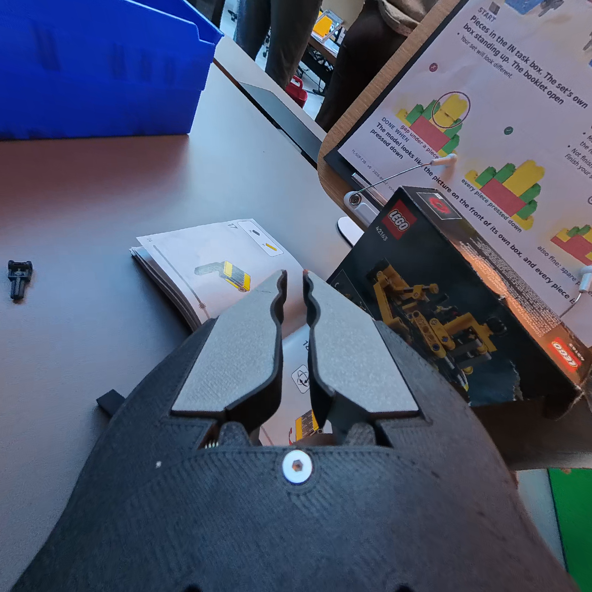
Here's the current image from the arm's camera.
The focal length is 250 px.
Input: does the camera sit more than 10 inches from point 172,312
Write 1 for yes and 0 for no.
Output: 0
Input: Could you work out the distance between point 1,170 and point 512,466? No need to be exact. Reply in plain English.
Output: roughly 15 inches
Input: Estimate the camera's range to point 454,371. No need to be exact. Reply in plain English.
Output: The camera is 6 inches from point 454,371.
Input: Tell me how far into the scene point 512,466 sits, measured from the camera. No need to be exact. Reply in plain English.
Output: 6 inches.
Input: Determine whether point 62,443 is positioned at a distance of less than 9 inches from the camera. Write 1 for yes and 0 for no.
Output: 1
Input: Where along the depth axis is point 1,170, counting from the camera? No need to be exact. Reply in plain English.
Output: It's 7 inches away.
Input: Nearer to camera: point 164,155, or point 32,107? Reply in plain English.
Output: That's point 32,107.
